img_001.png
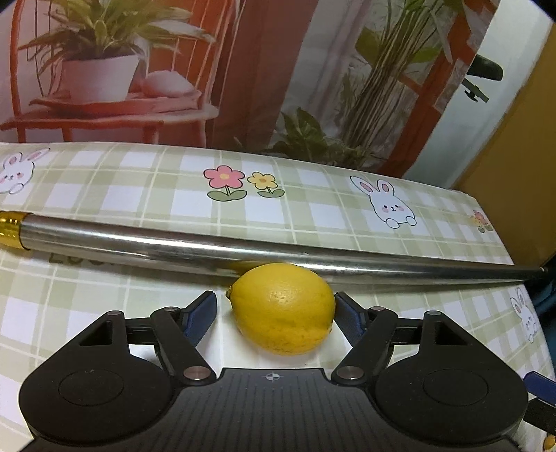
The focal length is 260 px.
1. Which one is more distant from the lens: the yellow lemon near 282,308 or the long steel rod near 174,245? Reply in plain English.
Ranking the yellow lemon near 282,308 and the long steel rod near 174,245 by depth, the farther comes out as the long steel rod.
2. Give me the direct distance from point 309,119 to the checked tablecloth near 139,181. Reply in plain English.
The distance separating point 309,119 and the checked tablecloth near 139,181 is roughly 352 mm.
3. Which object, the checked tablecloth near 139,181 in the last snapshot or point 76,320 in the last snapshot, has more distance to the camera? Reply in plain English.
Between the checked tablecloth near 139,181 in the last snapshot and point 76,320 in the last snapshot, the one lying at greater depth is the checked tablecloth near 139,181 in the last snapshot.
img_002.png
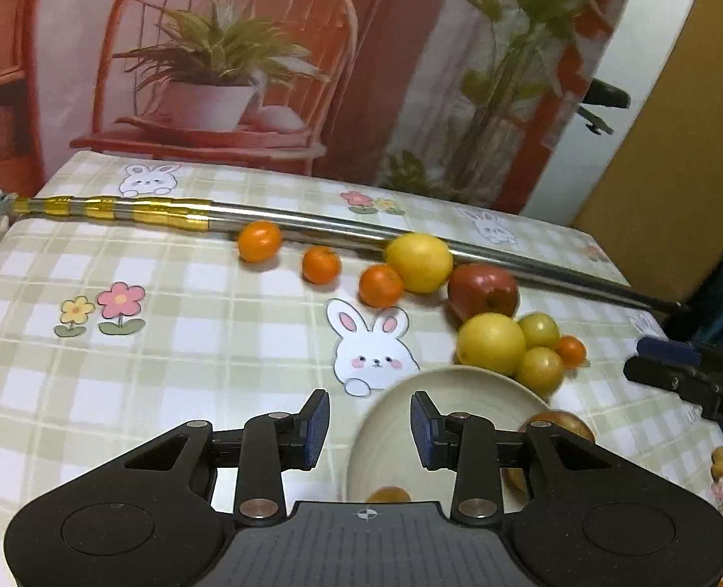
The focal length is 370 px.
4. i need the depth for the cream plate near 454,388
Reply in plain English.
In this image, the depth of the cream plate near 454,388 is roughly 263 mm.
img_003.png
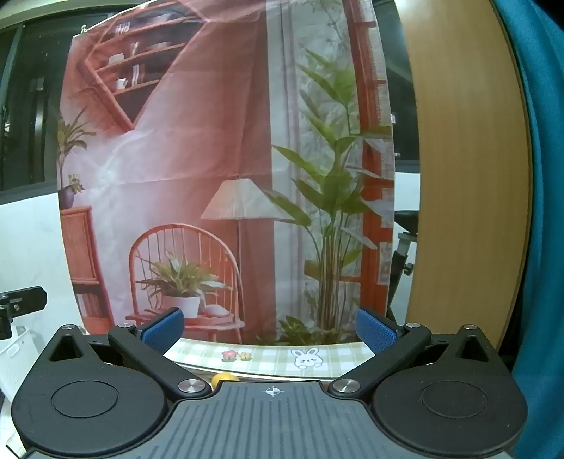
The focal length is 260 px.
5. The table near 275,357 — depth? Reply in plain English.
In camera coordinates, the table near 275,357 has a depth of 631 mm.
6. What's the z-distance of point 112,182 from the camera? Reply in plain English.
The distance from the camera to point 112,182 comes out to 763 mm.
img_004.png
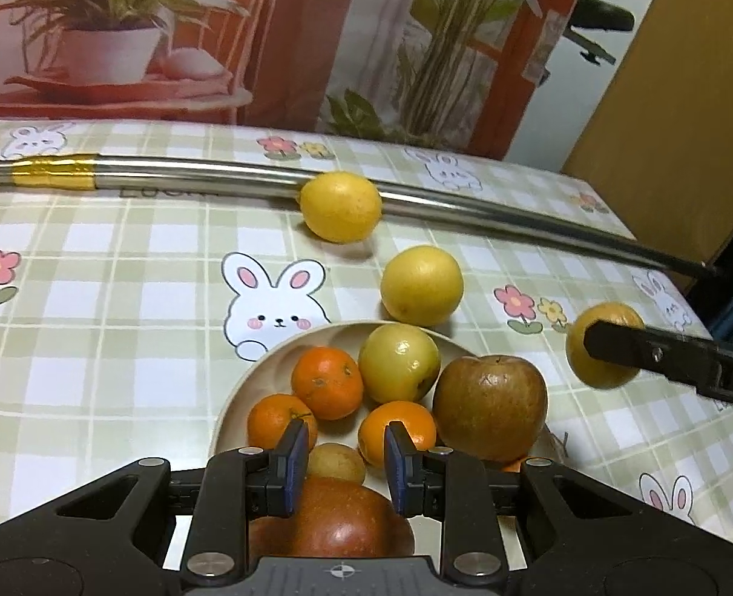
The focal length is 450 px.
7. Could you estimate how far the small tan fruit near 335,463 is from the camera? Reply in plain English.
In this image, the depth of the small tan fruit near 335,463 is roughly 192 mm.
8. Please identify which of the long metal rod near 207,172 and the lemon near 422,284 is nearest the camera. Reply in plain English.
Measured from the camera, the closer of the long metal rod near 207,172 and the lemon near 422,284 is the lemon.
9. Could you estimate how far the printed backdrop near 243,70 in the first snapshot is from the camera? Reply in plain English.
The printed backdrop near 243,70 in the first snapshot is at a depth of 358 mm.
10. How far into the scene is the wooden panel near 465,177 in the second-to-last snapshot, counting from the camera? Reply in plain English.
The wooden panel near 465,177 in the second-to-last snapshot is at a depth of 472 mm.
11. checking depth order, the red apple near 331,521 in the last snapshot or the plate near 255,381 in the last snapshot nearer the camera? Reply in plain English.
Of the red apple near 331,521 in the last snapshot and the plate near 255,381 in the last snapshot, nearest the camera position is the red apple.
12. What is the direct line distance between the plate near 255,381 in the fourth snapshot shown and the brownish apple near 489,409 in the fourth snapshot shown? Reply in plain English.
The direct distance between the plate near 255,381 in the fourth snapshot shown and the brownish apple near 489,409 in the fourth snapshot shown works out to 117 mm.
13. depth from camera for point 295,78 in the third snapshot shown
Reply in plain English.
The depth of point 295,78 in the third snapshot shown is 677 mm.
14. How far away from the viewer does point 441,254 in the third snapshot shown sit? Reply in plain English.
The distance from the camera to point 441,254 in the third snapshot shown is 559 mm.
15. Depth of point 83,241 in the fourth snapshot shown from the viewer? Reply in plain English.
The z-distance from the camera to point 83,241 in the fourth snapshot shown is 275 mm.
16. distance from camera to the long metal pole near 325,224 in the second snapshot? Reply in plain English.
The camera is separated from the long metal pole near 325,224 in the second snapshot by 344 mm.
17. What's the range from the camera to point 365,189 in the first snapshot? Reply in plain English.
The z-distance from the camera to point 365,189 in the first snapshot is 307 mm.
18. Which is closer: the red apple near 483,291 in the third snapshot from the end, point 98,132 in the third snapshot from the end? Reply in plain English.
Between point 98,132 in the third snapshot from the end and the red apple near 483,291 in the third snapshot from the end, the nearer to the camera turns out to be the red apple near 483,291 in the third snapshot from the end.
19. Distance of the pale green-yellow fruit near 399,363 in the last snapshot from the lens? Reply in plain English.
The distance from the camera to the pale green-yellow fruit near 399,363 in the last snapshot comes out to 230 mm.
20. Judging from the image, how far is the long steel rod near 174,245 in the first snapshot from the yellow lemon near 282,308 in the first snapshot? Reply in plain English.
The segment joining the long steel rod near 174,245 in the first snapshot and the yellow lemon near 282,308 in the first snapshot has a length of 80 mm.
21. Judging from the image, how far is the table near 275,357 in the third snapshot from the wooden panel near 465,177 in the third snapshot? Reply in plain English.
The table near 275,357 in the third snapshot and the wooden panel near 465,177 in the third snapshot are 640 mm apart.
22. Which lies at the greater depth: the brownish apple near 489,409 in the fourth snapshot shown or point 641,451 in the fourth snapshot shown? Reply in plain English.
Seen from the camera, of the brownish apple near 489,409 in the fourth snapshot shown and point 641,451 in the fourth snapshot shown the further one is point 641,451 in the fourth snapshot shown.
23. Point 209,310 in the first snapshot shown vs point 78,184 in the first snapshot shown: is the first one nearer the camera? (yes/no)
yes
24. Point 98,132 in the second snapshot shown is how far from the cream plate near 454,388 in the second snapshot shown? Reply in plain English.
The cream plate near 454,388 in the second snapshot shown and point 98,132 in the second snapshot shown are 645 mm apart.
